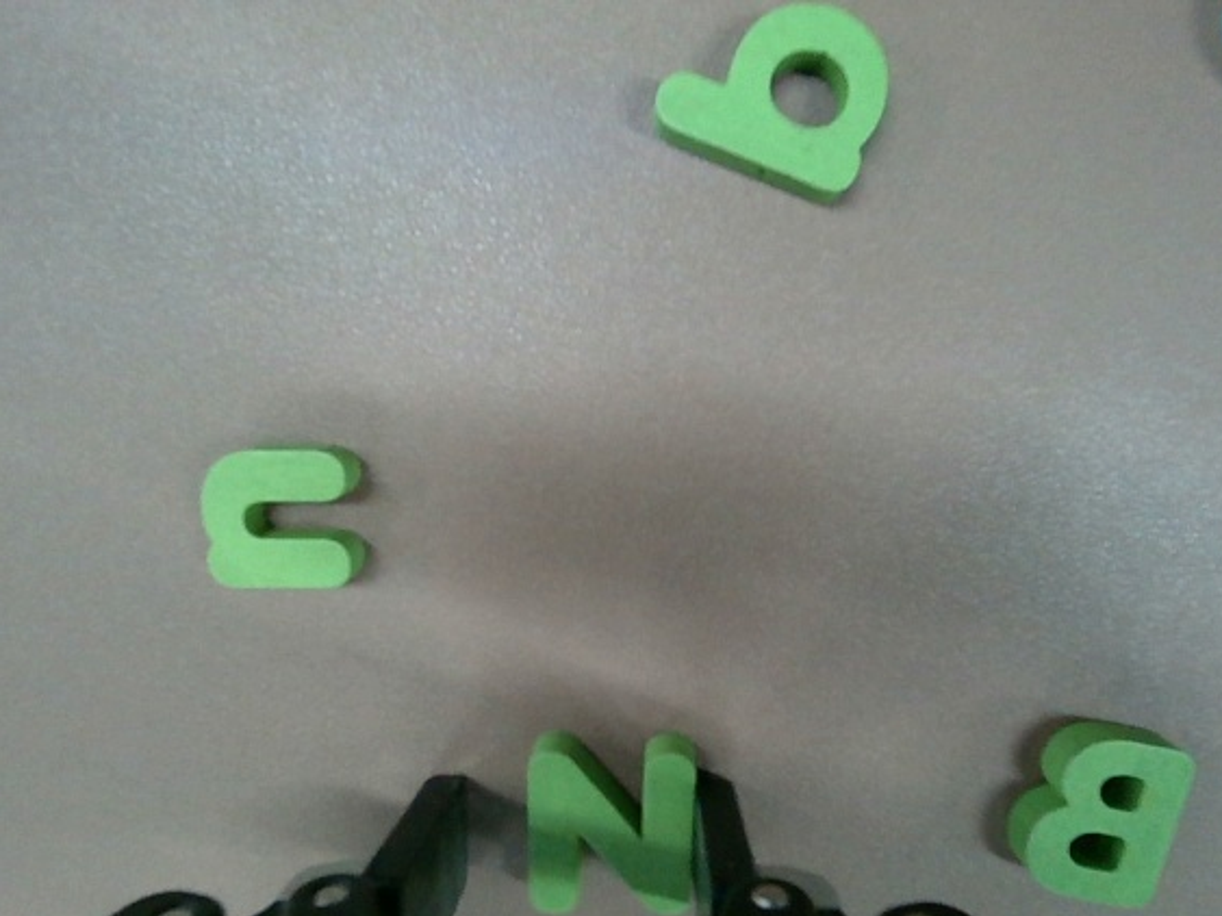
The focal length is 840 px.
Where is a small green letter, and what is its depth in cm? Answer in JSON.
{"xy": [1092, 830], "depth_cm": 14.7}
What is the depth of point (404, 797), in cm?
15.4
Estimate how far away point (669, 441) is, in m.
0.142
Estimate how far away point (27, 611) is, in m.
0.146
